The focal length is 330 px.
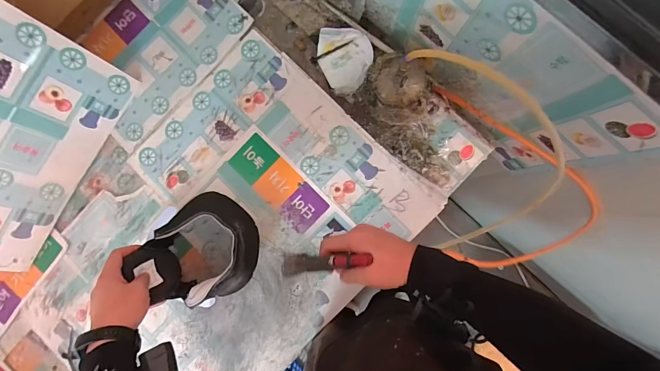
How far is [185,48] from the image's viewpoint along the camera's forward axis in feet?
2.37

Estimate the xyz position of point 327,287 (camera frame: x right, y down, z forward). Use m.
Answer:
(-0.005, 0.201, 0.658)

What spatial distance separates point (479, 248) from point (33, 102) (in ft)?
4.86

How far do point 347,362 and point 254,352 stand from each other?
0.29m

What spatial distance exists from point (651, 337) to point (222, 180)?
1159 mm

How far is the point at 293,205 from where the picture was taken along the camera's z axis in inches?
26.64

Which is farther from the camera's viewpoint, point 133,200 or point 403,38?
point 133,200

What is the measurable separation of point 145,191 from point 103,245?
14.6cm

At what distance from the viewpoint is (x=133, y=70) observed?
0.72 metres

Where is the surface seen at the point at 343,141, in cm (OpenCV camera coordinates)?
(2.7, -8.9, 67.6)

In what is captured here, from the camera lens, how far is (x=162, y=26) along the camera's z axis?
736 mm

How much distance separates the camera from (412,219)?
0.66 meters

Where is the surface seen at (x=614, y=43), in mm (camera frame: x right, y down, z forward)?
(275, -137, 323)

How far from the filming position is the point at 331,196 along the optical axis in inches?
26.43

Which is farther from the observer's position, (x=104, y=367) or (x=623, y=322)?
(x=623, y=322)

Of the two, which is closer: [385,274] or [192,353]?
[385,274]

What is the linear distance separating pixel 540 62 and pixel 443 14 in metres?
0.15

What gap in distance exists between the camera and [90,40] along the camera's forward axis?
0.75 meters

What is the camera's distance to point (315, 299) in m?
0.66

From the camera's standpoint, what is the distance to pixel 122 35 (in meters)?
0.74

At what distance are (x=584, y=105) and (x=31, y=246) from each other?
101.5 cm

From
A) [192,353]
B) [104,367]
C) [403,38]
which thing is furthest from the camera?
[192,353]

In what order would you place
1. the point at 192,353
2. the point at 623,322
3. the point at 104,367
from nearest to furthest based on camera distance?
the point at 104,367, the point at 192,353, the point at 623,322
